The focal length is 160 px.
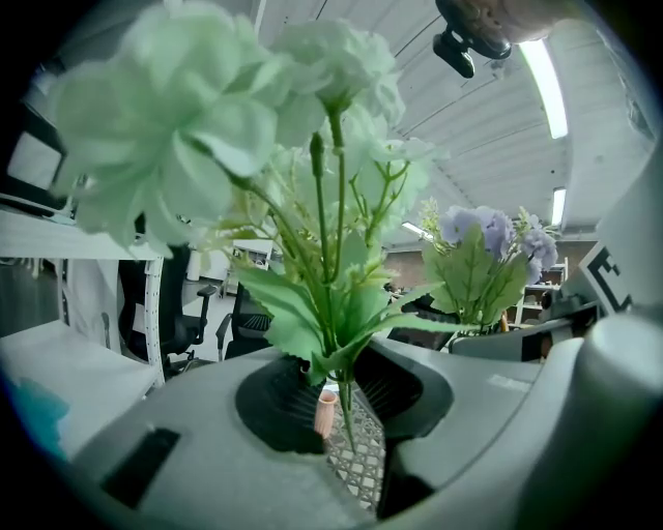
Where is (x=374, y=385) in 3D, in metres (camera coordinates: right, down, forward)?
(0.025, 0.073, 0.078)

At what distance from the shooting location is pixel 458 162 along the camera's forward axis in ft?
5.33

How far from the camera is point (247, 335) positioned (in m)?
0.99

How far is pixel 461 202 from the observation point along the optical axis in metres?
2.26

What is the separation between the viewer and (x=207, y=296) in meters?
0.88

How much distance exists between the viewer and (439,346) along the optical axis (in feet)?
2.44

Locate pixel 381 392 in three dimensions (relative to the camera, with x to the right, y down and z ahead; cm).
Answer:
(2.8, 7.3, 7.1)

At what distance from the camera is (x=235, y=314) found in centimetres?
97.5

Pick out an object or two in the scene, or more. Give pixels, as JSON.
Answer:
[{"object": "pink vase", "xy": [325, 411]}]

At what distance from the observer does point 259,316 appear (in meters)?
1.06

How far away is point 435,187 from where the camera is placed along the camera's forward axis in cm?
221.6
